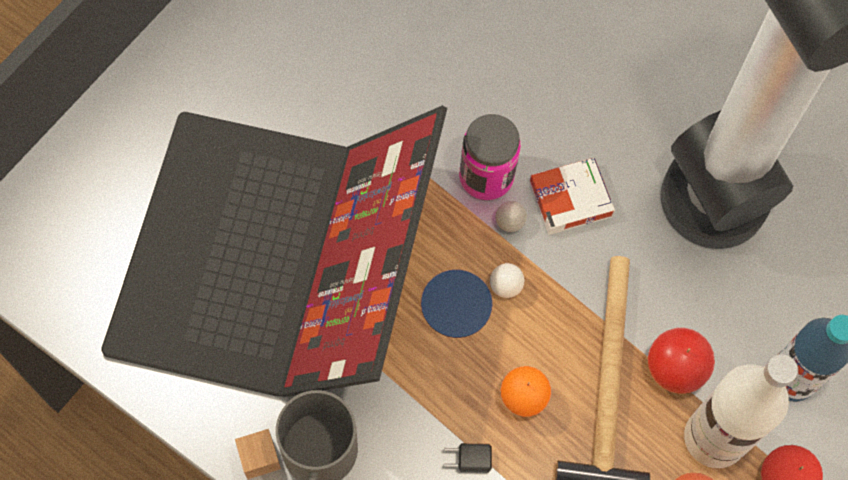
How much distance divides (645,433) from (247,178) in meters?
0.60

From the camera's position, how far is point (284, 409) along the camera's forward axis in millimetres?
1535

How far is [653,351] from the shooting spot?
63.77 inches

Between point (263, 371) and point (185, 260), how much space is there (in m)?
0.18

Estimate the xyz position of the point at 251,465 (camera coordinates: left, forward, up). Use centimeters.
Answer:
(20.1, 156.9, -26.3)

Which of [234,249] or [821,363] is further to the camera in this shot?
[234,249]

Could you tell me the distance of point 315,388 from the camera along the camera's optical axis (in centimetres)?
156.2

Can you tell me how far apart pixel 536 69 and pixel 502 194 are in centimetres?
19.6

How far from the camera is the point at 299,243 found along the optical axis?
5.587 feet

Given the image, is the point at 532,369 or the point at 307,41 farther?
the point at 307,41

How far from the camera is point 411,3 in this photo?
1850 millimetres

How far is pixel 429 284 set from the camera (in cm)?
169.5

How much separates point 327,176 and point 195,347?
27.9 cm

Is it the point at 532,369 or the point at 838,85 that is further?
the point at 838,85

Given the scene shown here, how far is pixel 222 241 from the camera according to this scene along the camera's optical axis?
170.1 centimetres

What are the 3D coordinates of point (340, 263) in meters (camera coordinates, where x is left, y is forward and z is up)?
(0.102, 1.637, -0.029)

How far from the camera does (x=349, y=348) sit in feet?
5.03
